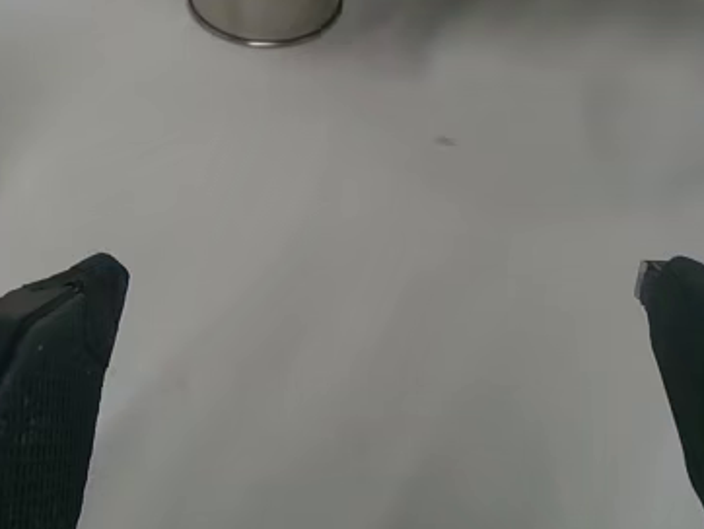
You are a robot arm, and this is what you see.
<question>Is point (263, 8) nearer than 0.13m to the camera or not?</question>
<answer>No.</answer>
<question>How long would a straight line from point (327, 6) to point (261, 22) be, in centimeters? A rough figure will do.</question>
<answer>Somewhere around 3cm.</answer>
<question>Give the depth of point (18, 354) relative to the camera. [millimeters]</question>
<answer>Estimated at 71mm.</answer>
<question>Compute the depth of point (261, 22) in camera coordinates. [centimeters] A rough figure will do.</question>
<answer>28cm or so.</answer>
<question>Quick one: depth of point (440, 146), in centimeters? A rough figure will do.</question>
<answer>About 27cm from the camera.</answer>
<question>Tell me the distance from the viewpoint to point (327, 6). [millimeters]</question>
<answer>It's roughly 290mm from the lens.</answer>
